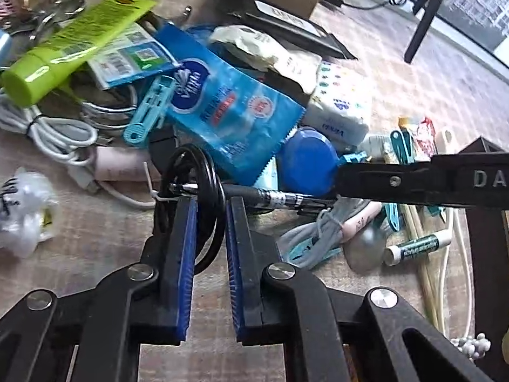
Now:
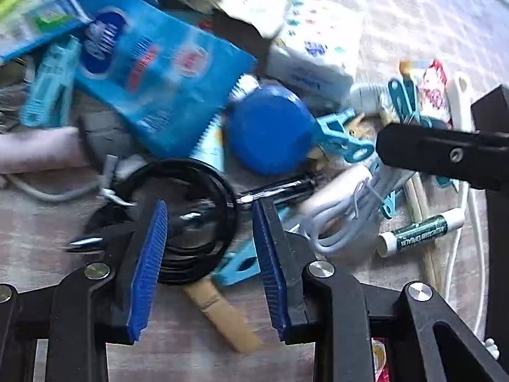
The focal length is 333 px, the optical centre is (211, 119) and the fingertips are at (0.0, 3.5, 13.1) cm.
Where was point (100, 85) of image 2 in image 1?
[185, 118]
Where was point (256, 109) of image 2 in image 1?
[300, 147]
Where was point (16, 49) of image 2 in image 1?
[120, 78]
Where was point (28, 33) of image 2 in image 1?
[129, 67]
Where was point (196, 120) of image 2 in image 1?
[265, 150]
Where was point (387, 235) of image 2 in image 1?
[393, 248]
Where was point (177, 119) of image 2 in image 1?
[251, 149]
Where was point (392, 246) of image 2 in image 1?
[397, 256]
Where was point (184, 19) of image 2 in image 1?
[250, 74]
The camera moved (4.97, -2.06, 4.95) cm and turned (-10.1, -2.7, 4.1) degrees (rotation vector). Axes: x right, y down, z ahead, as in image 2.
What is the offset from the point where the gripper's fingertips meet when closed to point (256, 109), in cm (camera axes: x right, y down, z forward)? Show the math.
In image 1: (300, 147)
Lens distortion: small
Without the rotation = (300, 147) rotated by (10.1, 2.7, -4.1) degrees = (317, 81)
Disparity in x = 317 - 256 = 61 px
Pixels from centre = 317 - 211 = 106 px
Depth = (focal length * move right - pixels from centre * move ahead) / disparity = (333 * 4.97 - 106 * 4.95) / 61 = (1655.01 - 524.7) / 61 = 1130.31 / 61 = 18.5 cm
Right of the camera = (x - centre x) * depth / focal length = (256 - 211) * 18.5 / 333 = 2.5 cm
Down from the camera = (y - centre y) * depth / focal length = (109 - 119) * 18.5 / 333 = -0.6 cm
From the fingertips = (right, down, depth) - fingertips = (2.5, -0.6, 18.5) - (0.0, 3.5, 13.1) = (2.5, -4.1, 5.4) cm
If I closed now, would that point be between the fingertips? no
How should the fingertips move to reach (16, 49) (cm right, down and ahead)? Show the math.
In image 1: (120, 78)
Lens distortion: too large to triangulate
Depth by eye: about 14.5 cm
Right of the camera: about -9.9 cm
Down from the camera: about -3.6 cm
From the fingertips = (right, down, depth) - fingertips = (-9.9, -3.6, 14.5) - (0.0, 3.5, 13.1) = (-9.9, -7.1, 1.4) cm
If I closed now, would that point be between the fingertips? no
